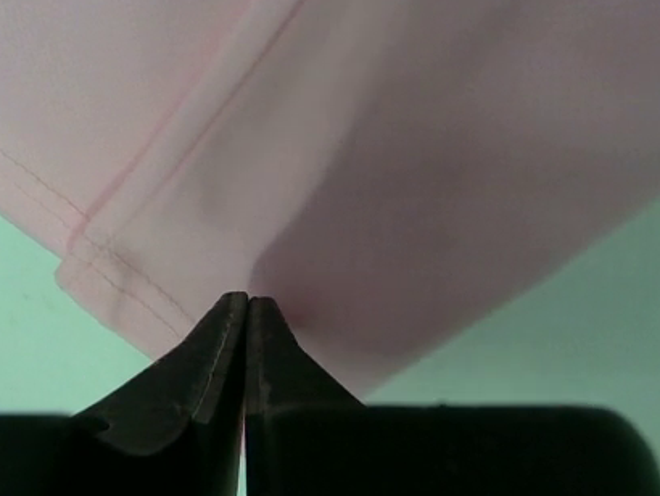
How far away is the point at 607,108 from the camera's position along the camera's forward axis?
114mm

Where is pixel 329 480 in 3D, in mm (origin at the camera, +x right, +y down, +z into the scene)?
(0, 12, 32)

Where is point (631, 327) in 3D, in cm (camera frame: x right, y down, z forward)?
(6.3, 1.7, 13.8)

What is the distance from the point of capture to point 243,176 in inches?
5.63

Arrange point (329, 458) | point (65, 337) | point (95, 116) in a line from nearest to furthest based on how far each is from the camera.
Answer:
point (329, 458), point (95, 116), point (65, 337)

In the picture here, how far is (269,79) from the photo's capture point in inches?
5.05

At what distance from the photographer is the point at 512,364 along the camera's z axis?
0.152 m

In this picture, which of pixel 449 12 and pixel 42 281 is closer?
pixel 449 12

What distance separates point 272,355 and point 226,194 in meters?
0.057

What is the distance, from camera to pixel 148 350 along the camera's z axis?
0.182 m

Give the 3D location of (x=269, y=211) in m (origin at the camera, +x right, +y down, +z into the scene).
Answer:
(-0.014, -0.009, 0.147)

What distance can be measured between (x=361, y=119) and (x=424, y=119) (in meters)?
0.012

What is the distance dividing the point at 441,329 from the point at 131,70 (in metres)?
0.093

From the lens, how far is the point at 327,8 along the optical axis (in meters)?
0.117

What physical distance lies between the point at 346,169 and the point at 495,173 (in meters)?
0.030

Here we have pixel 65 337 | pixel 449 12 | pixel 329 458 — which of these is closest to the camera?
pixel 329 458

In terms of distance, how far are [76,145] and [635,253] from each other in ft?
0.420

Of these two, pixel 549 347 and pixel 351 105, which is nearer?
pixel 351 105

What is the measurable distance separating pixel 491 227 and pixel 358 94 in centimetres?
3.9

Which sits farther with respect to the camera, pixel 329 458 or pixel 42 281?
pixel 42 281

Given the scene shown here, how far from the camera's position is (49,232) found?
17.0cm

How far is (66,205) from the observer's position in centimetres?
16.3

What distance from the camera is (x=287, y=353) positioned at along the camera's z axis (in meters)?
0.103
